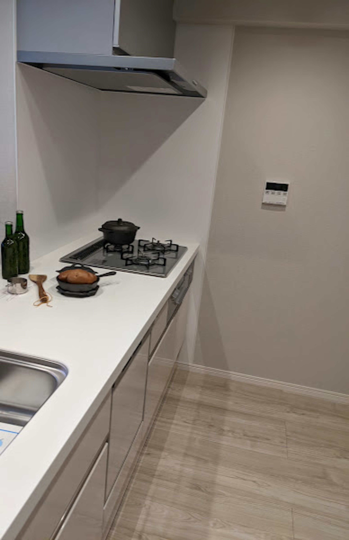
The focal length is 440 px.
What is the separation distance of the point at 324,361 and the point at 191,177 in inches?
57.9

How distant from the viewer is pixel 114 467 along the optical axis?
155 cm

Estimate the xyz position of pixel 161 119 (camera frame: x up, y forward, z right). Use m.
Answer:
(0.91, 2.64, -0.08)

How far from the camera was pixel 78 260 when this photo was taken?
7.18 feet

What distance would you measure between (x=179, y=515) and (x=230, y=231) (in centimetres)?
159

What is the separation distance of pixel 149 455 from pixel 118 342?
1134mm

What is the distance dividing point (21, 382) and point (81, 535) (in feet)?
1.52

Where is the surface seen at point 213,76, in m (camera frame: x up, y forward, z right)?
(1.11, 2.51, 0.22)

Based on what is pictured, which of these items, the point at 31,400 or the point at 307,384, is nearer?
the point at 31,400

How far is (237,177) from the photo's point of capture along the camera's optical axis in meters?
2.65

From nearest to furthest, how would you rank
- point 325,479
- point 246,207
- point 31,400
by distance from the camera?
point 31,400 < point 325,479 < point 246,207

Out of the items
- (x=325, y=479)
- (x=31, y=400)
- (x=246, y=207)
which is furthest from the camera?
(x=246, y=207)

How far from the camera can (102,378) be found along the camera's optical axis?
1188mm

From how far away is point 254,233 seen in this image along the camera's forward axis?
273cm

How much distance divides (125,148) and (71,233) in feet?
2.12

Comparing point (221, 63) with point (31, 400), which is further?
point (221, 63)

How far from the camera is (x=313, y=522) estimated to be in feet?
6.47

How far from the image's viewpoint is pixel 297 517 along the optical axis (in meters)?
1.99

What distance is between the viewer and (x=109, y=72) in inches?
70.0

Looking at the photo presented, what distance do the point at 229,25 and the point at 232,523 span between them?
2.52m

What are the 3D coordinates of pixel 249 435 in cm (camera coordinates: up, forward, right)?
(-95, 250, 43)

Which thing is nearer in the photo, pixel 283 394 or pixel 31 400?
pixel 31 400

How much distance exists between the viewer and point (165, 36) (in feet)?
7.43
